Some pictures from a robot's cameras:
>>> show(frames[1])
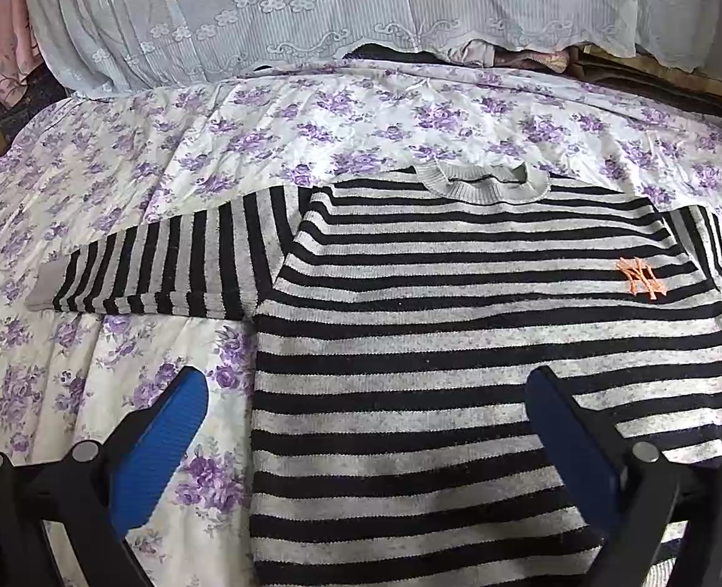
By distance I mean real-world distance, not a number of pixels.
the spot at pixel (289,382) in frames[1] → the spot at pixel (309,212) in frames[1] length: 0.165 m.
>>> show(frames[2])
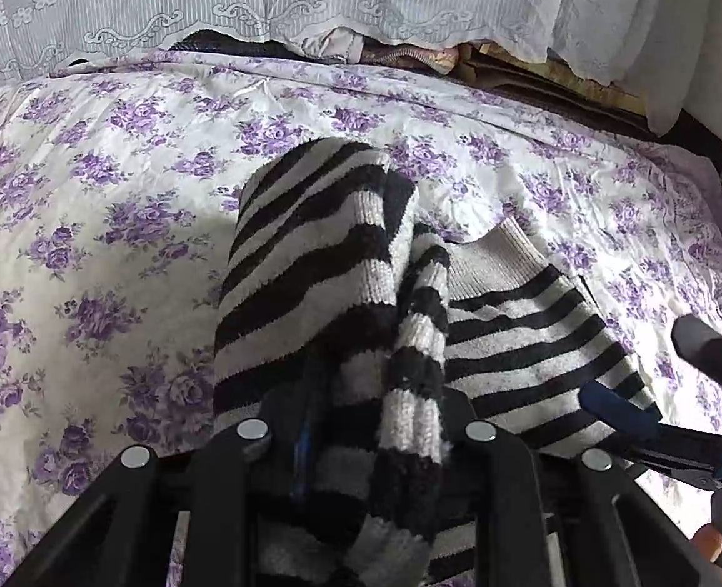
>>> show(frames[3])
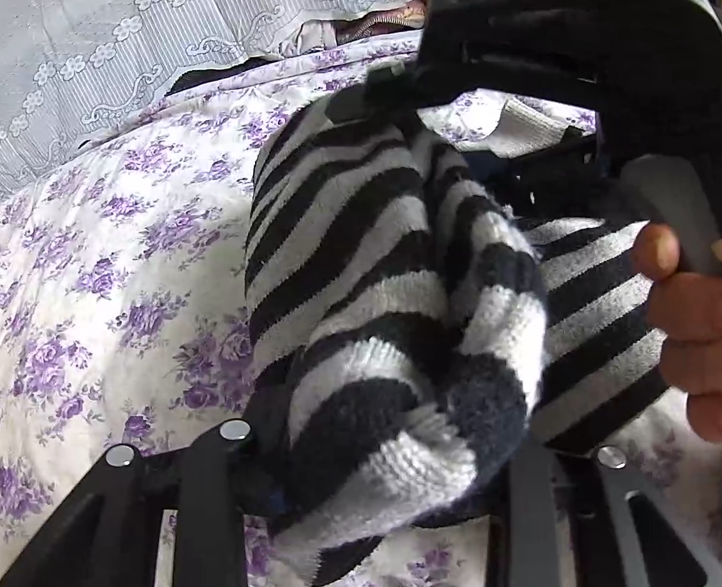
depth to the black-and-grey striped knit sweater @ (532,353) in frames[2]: 0.233 m.
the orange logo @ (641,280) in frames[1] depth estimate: 0.285 m.
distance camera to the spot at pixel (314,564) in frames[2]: 0.067 m.
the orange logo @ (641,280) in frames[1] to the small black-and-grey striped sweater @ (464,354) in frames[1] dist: 0.197 m.
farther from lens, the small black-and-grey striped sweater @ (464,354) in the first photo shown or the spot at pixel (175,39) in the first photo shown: The spot at pixel (175,39) in the first photo shown.
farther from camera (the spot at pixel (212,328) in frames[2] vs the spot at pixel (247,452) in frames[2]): The spot at pixel (212,328) in frames[2].
